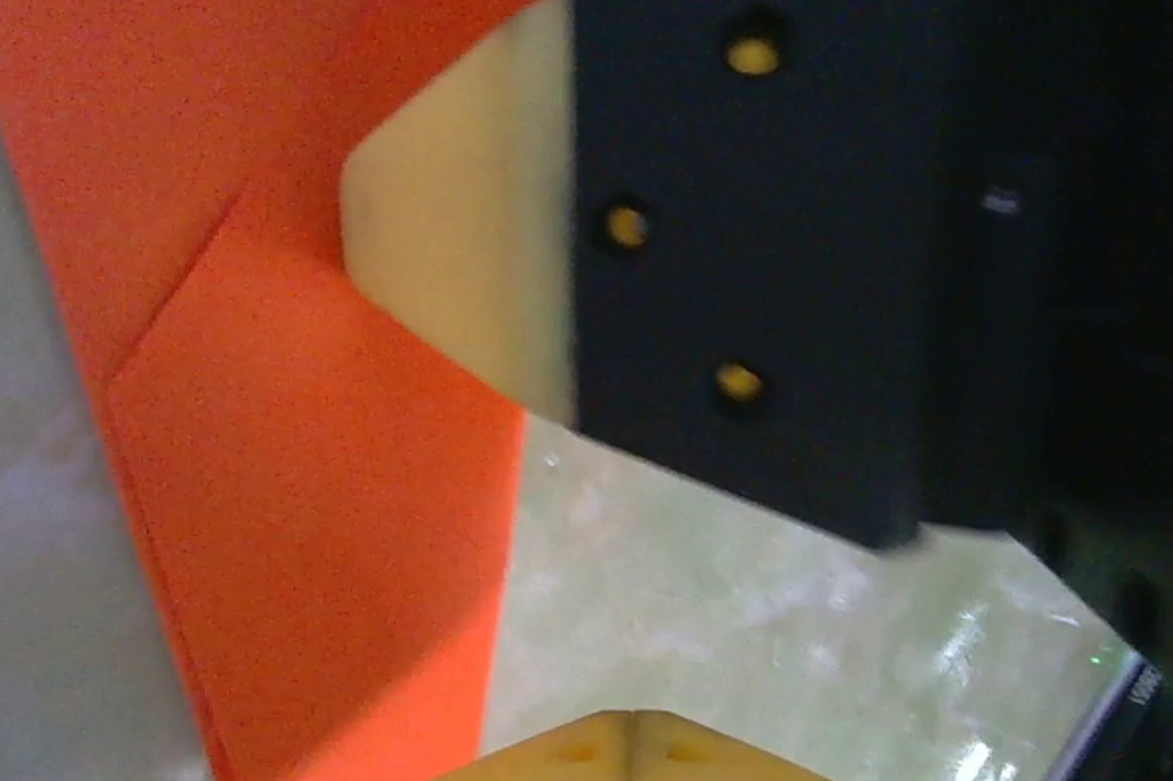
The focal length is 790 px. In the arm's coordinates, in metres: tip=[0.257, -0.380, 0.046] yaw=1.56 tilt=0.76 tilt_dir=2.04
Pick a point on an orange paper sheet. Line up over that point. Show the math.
Orange paper sheet: at (320, 476)
Spot straight below the gripper: (496, 624)
Gap right in the image ≈ -0.024 m
Gap up in the image ≈ 0.027 m
Image right, in the arm's axes = (cos(yaw), sin(yaw)) = (cos(1.56), sin(1.56)) = (0.011, 1.000)
Image up, in the arm's axes = (-sin(yaw), cos(yaw)) = (-1.000, 0.011)
Move = gap right × image right + gap up × image up = -0.024 × (0.011, 1.000) + 0.027 × (-1.000, 0.011) = (-0.027, -0.024) m
Goal = tip + move = (0.257, -0.380) + (-0.027, -0.024) = (0.230, -0.404) m
Distance to move = √((-0.027)² + (-0.024)²) = 0.036 m
Lined up before the move (within 0.02 m)? 0.036 ≥ 0.02, so no
